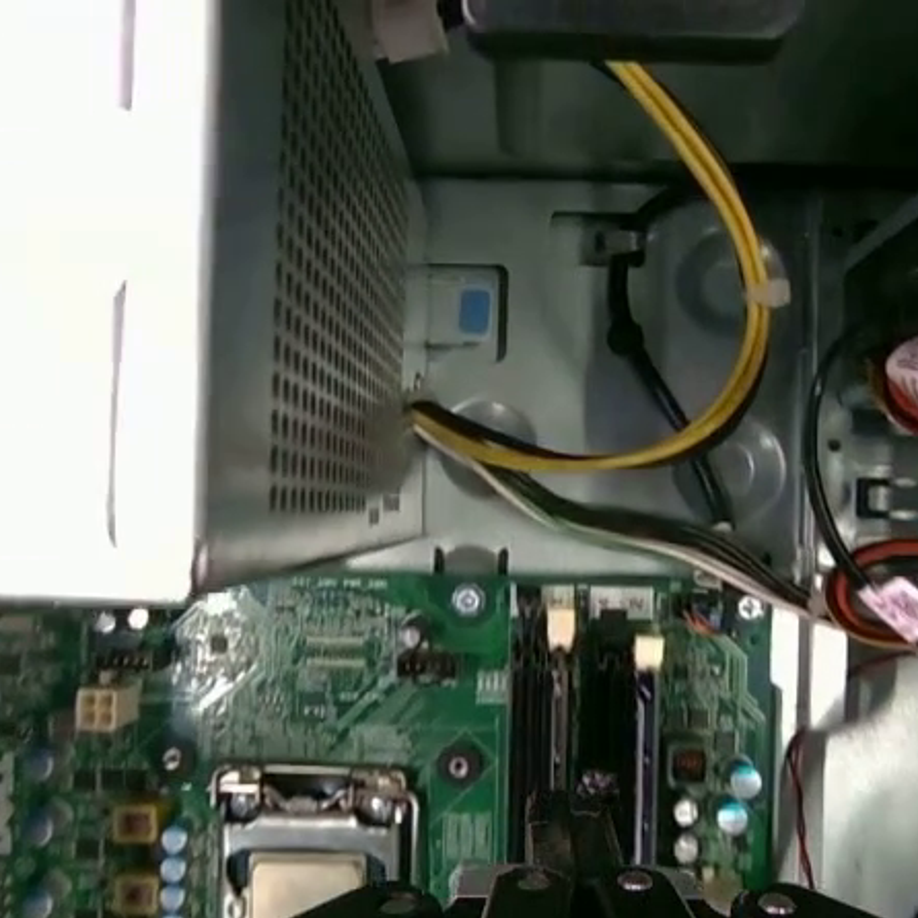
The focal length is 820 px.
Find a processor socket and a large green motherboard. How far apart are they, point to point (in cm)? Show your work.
Processor socket: at (311, 832), depth ≈ 20.7 cm
Large green motherboard: at (106, 781), depth ≈ 21.3 cm
Difference across the image ≈ 5.7 cm
Depth difference = 21.3 - 20.7 = 0.6 cm
Total distance = sqrt(difference across the image^2 + depth difference^2) = sqrt(5.7^2 + 0.6^2) = 5.7 cm
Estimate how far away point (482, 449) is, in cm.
19.1
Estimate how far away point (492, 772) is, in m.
0.212
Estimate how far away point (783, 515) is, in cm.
22.2
